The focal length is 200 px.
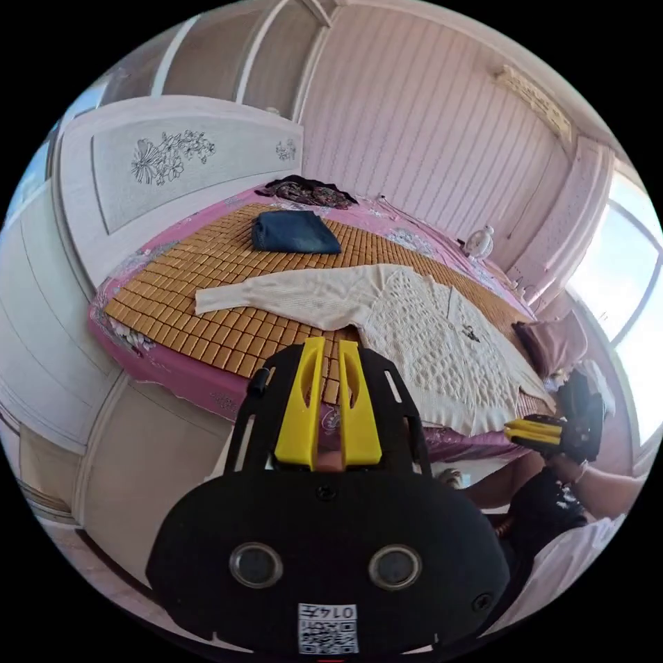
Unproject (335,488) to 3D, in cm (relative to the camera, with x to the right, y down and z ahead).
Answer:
(0.1, 4.5, 4.5)

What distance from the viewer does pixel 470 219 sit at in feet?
4.838

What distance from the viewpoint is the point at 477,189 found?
124.3cm

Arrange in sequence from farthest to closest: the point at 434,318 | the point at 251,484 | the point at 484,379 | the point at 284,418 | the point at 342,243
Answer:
1. the point at 342,243
2. the point at 434,318
3. the point at 484,379
4. the point at 284,418
5. the point at 251,484

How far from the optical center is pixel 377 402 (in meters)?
0.078

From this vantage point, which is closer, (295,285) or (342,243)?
(295,285)

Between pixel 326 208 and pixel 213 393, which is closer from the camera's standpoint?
pixel 213 393

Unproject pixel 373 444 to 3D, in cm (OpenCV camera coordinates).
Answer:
(1.5, 4.0, 6.2)

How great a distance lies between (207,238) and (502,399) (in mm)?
968

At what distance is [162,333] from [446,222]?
224.0cm

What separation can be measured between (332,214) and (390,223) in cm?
41.8

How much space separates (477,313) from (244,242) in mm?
851

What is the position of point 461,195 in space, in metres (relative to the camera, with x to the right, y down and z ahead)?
(1.221, -1.305, 1.350)

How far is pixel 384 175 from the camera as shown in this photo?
56.16 inches

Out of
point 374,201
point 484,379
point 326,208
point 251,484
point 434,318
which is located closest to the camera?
point 251,484

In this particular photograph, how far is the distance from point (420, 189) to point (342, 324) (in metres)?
1.870

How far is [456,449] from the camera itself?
346 mm

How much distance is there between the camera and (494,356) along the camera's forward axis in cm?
47.2

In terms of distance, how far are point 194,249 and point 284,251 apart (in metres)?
0.270

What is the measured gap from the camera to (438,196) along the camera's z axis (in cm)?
142.9

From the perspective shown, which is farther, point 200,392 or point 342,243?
point 342,243

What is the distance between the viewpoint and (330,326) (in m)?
0.375

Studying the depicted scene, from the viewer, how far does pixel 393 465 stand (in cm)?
5.5
